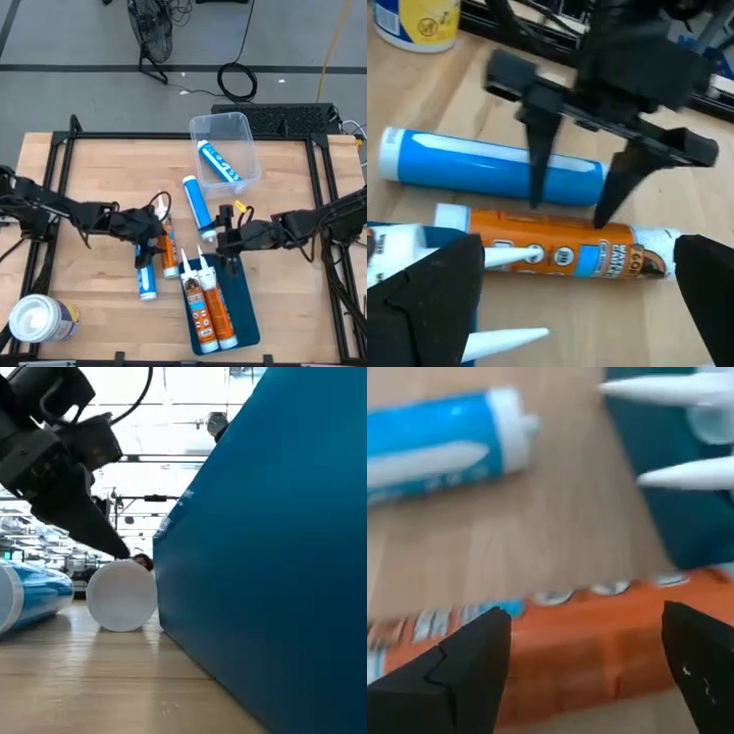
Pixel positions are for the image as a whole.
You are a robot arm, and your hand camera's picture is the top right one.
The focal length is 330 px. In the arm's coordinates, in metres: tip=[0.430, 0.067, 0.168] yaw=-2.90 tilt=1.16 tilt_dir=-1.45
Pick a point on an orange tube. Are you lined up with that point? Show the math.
Orange tube: at (555, 254)
Going straight down, the gripper lands at: (518, 341)
Error right in the picture ≈ 0.033 m
Error up in the picture ≈ 0.083 m
Picture right, in the arm's axes = (cos(yaw), sin(yaw)) = (cos(-2.90), sin(-2.90)) = (-0.971, -0.239)
Picture up, in the arm's axes = (-sin(yaw), cos(yaw)) = (0.239, -0.971)
Move = error right × picture right + error up × picture up = 0.033 × (-0.971, -0.239) + 0.083 × (0.239, -0.971) = (-0.012, -0.088) m
Goal = tip + move = (0.430, 0.067) + (-0.012, -0.088) = (0.418, -0.021) m
Length of the move = √((-0.012)² + (-0.088)²) = 0.089 m
Lined up (within 0.02 m)? 0.089 ≥ 0.02, so no
